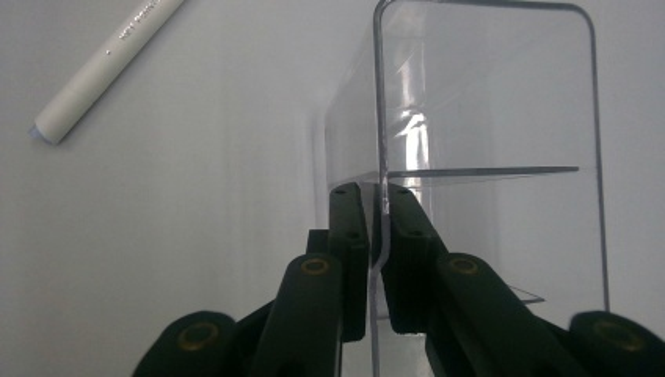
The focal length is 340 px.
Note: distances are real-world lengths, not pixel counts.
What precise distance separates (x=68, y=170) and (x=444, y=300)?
0.190 meters

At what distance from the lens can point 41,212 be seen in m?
0.167

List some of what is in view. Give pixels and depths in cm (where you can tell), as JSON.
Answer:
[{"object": "pen", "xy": [102, 66], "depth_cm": 16.7}, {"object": "thin transparent wall", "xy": [378, 118]}]

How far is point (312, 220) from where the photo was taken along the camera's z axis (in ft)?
0.622

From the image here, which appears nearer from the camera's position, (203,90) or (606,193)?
(203,90)

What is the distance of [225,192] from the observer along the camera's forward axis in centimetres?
18.3

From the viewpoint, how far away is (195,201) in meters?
0.180

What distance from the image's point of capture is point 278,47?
0.193 meters

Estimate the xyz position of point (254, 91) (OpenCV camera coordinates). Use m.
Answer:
(-0.043, -0.053, 0.189)

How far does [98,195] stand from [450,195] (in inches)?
7.32

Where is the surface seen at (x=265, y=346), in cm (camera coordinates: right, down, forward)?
(-1.0, 2.4, 5.1)

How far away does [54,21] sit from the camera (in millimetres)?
174

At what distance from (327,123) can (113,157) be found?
0.372 ft

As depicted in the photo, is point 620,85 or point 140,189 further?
point 620,85

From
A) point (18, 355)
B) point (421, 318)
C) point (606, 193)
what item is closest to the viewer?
point (421, 318)

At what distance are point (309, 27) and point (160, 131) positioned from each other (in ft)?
0.332

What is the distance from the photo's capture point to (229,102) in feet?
0.611

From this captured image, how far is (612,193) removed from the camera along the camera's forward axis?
0.225 metres
